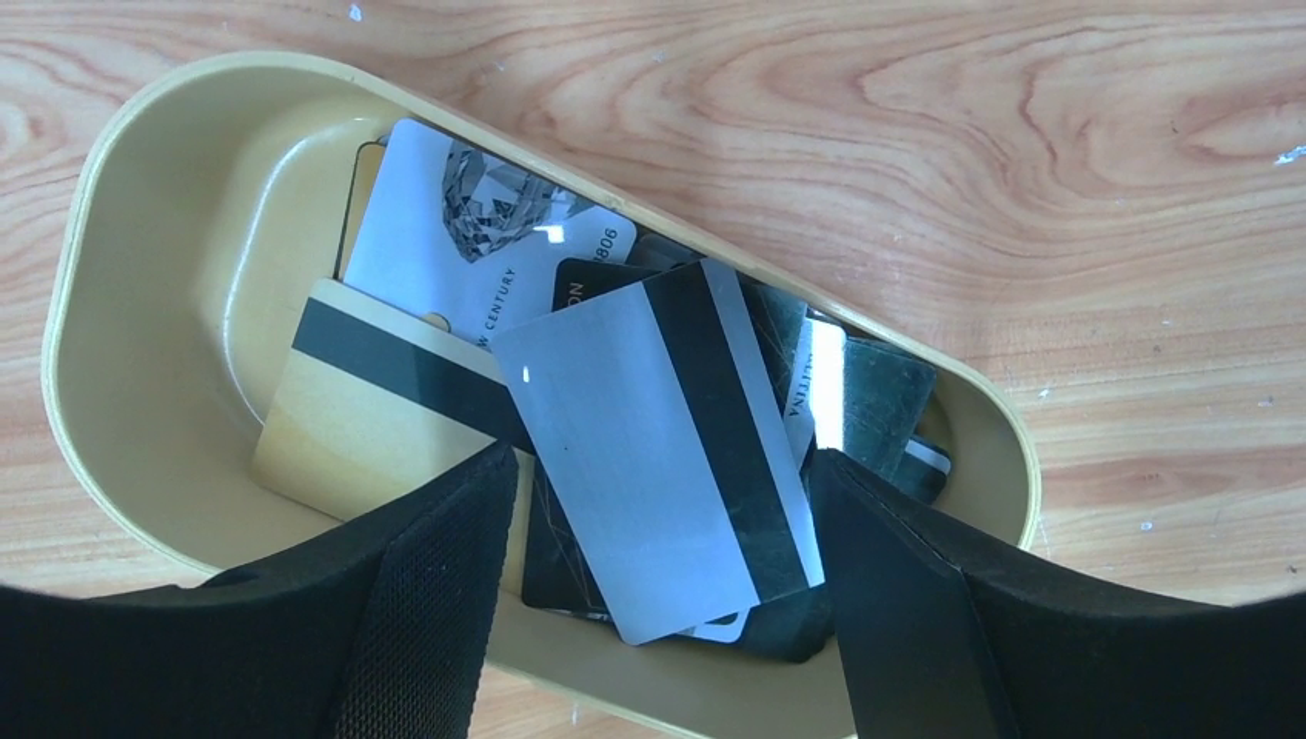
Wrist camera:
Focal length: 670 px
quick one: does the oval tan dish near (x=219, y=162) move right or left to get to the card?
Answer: right
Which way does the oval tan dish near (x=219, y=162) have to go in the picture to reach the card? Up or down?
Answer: down
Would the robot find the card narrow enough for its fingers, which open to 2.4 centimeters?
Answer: no
